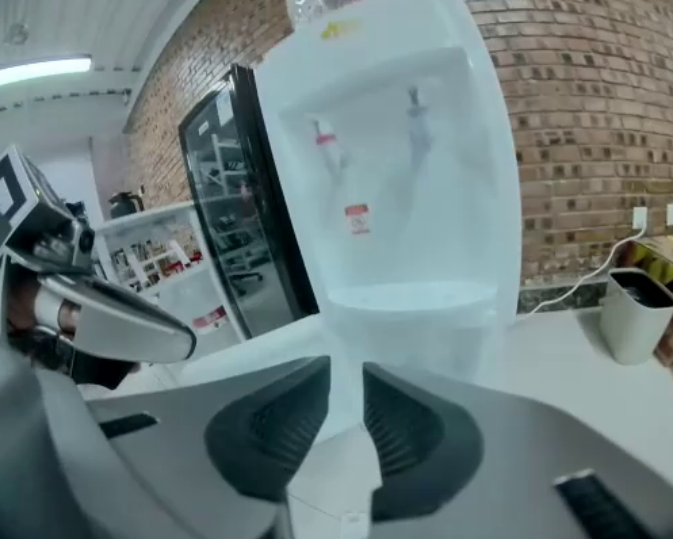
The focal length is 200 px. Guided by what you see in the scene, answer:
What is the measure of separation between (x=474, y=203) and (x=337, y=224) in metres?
0.176

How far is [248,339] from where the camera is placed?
2.725 feet

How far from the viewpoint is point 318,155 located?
0.761 feet

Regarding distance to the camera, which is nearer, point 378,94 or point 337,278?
point 378,94

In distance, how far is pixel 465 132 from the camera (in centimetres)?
15.6

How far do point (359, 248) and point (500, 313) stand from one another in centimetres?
20.8

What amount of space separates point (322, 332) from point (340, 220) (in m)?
0.200

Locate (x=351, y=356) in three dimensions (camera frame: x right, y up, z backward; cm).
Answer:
(2.9, -17.6, -39.4)

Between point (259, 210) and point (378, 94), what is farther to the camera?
point (259, 210)

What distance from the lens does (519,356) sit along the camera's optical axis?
1.595 ft

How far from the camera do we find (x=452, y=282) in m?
0.236

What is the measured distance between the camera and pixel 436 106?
15.5cm

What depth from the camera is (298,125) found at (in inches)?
8.78

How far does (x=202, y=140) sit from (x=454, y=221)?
0.725 meters

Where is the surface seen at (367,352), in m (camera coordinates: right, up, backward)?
(0.061, -0.166, -0.388)

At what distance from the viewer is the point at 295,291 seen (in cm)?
58.5

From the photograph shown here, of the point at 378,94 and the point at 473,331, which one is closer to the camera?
the point at 378,94

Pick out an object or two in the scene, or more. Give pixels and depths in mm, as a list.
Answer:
- dispenser (397, 161): 204 mm
